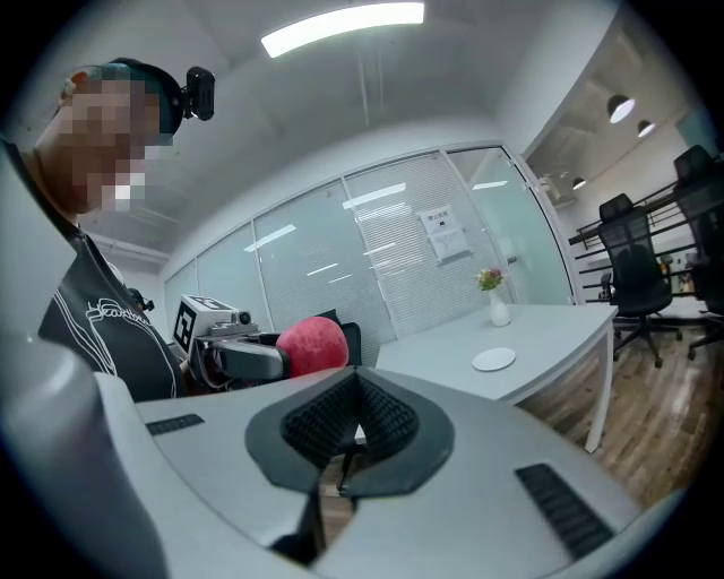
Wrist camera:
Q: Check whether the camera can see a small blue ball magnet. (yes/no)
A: No
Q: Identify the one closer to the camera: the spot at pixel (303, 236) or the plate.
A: The plate
